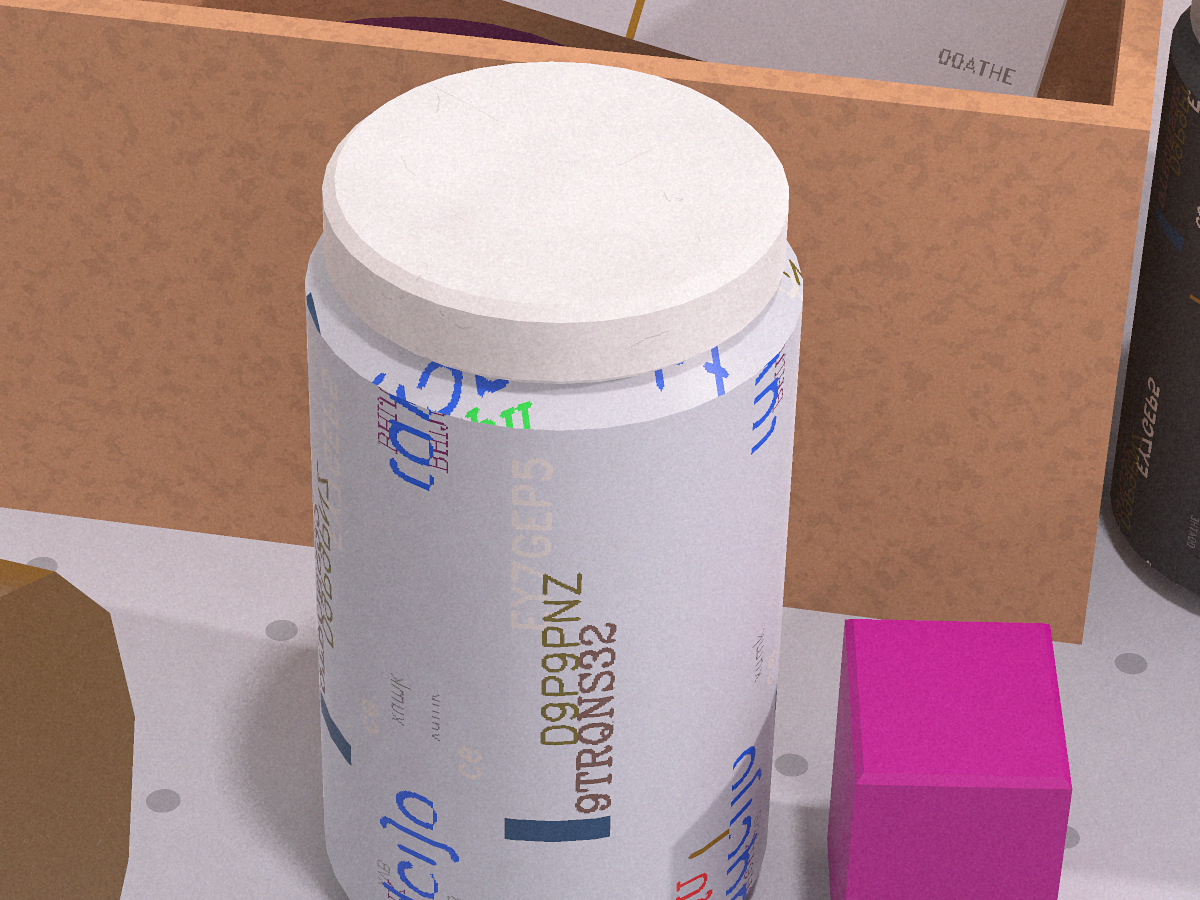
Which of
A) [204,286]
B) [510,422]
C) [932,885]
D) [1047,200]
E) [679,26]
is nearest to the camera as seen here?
[510,422]

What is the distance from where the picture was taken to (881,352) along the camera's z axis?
0.68 meters

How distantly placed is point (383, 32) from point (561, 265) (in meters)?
0.12

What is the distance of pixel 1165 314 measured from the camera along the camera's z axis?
694 millimetres

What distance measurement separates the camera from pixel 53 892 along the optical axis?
0.51 metres

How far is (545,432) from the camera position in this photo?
557 mm

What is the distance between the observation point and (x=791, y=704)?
698 millimetres

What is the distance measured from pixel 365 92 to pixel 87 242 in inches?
2.73

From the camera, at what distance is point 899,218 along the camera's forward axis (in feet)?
2.17

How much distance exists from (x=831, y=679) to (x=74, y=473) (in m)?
0.16

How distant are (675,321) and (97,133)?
0.17 meters

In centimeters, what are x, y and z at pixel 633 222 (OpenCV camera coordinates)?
(0.5, -3.6, 56.6)

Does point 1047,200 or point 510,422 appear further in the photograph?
point 1047,200

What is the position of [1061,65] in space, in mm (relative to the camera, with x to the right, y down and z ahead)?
(113, -94, 883)

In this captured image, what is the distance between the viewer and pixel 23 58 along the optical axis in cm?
67.4

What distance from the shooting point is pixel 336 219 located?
567 millimetres
